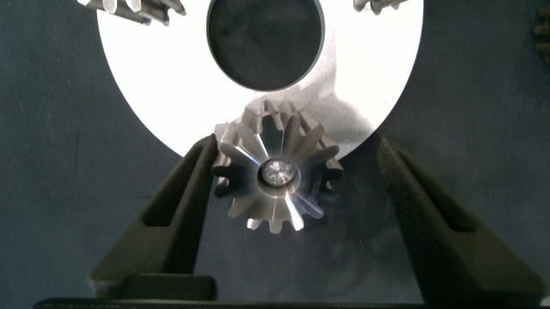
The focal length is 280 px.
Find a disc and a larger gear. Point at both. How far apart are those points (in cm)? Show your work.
Disc: at (184, 97), depth: about 12.8 cm
Larger gear: at (276, 167), depth: about 10.7 cm
Offset in the image plane: about 5.2 cm
Depth offset = 12.8 - 10.7 = 2.1 cm
Straight-line distance = sqrt(offset in the image plane^2 + depth offset^2) = sqrt(5.2^2 + 2.1^2) = 5.6 cm
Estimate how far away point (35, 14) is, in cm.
11.8
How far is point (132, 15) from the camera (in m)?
0.108
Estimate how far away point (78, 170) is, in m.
0.141
